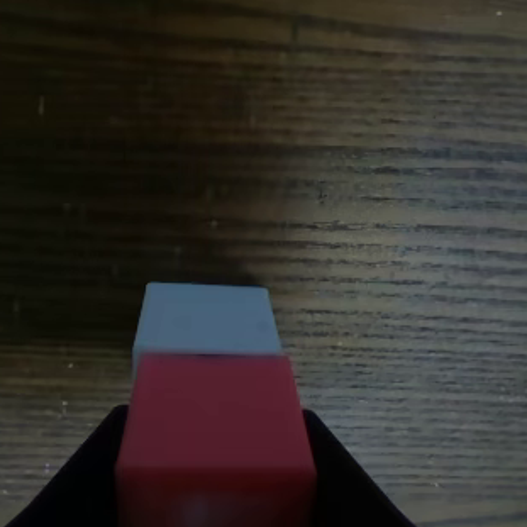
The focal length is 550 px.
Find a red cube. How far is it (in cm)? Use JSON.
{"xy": [216, 471], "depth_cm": 7.1}
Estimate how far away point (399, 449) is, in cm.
13.4
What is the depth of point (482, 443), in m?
0.135
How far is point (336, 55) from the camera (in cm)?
10.3
